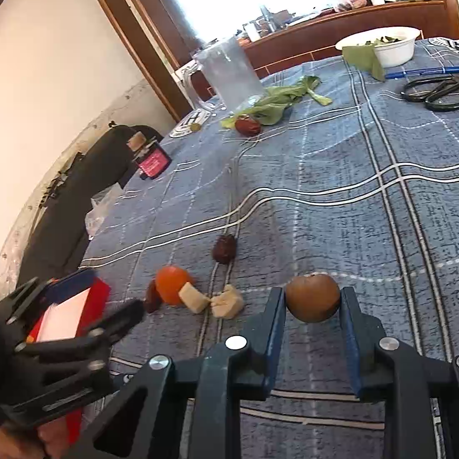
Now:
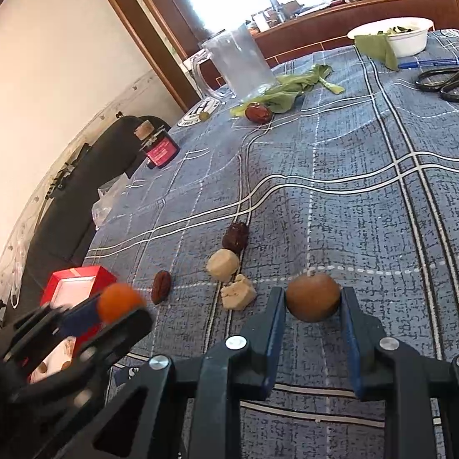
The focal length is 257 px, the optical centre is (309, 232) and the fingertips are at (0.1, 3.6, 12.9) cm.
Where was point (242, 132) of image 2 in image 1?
[232, 144]
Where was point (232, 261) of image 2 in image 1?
[221, 272]
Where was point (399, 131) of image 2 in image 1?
[382, 143]
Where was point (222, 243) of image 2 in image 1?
[212, 254]
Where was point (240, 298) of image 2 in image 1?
[229, 307]
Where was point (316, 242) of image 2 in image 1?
[301, 251]
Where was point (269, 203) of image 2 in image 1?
[256, 215]
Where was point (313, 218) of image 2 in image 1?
[299, 228]
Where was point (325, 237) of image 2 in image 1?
[310, 245]
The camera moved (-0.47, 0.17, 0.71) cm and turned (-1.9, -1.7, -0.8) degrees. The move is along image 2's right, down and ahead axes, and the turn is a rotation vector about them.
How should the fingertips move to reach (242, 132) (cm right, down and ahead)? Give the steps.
Match in image 1: (232, 144)
Lens distortion: too large to triangulate
Depth ≈ 31.1 cm
Right of the camera ≈ -8.9 cm
Down from the camera ≈ -13.1 cm
From the fingertips = (right, down, depth) − fingertips = (-8.9, -13.1, 31.1) − (0.1, 3.6, 12.9) = (-9.0, -16.7, 18.2) cm
Between the fingers? no
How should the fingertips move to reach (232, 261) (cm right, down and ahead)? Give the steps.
Match in image 1: (221, 272)
Lens distortion: small
Without the rotation = (221, 272) rotated by (1.9, 1.7, 0.8) degrees = (229, 262)
Shift in x = 229 − 232 = -3 px, too small to triangulate
Depth ≈ 18.2 cm
Right of the camera ≈ -5.7 cm
Down from the camera ≈ 2.2 cm
From the fingertips = (right, down, depth) − fingertips = (-5.7, 2.2, 18.2) − (0.1, 3.6, 12.9) = (-5.8, -1.4, 5.3) cm
Between the fingers? no
